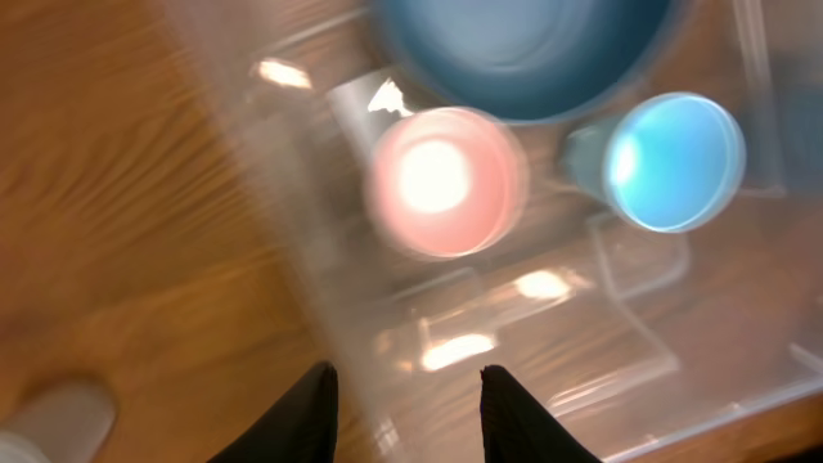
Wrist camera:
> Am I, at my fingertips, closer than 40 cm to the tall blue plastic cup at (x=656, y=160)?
yes
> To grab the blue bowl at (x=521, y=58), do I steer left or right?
For the blue bowl at (x=521, y=58), it's right.
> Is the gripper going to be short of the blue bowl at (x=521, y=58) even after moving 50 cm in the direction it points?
no
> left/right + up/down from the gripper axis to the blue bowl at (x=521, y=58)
Move the gripper 7.1 cm right and 5.5 cm up.
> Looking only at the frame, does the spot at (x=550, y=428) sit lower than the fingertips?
Yes.
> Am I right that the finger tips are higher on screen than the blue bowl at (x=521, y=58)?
No.
